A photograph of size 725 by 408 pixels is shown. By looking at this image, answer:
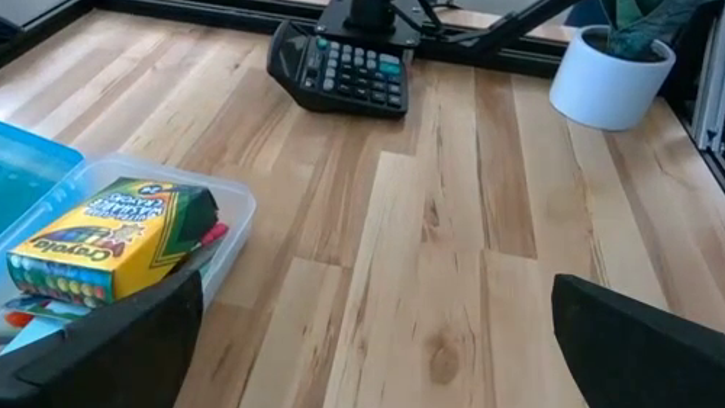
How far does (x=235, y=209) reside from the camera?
1.141 feet

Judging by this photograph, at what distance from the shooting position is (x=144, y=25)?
58.0 centimetres

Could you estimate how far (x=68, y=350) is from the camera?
6.4 centimetres

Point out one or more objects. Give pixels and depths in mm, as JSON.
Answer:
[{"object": "yellow-green crayon box", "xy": [115, 240], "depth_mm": 258}]

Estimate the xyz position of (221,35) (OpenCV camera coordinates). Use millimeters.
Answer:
(-175, -208, 577)

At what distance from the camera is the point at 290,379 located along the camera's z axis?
0.871 feet

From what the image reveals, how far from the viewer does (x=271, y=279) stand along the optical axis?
0.315 meters

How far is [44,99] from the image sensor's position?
17.35 inches

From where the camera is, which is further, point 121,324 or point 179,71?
point 179,71

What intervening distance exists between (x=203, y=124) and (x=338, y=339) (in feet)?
0.838

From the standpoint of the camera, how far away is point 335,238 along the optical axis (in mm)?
348

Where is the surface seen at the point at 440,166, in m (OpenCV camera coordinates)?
(0.069, -0.034, 0.426)

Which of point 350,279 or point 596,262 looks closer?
point 350,279

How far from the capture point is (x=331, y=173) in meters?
0.403

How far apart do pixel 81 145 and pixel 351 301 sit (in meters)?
0.275

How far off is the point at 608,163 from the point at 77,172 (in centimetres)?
45.5

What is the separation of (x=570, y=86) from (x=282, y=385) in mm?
421

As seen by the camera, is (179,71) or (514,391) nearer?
(514,391)
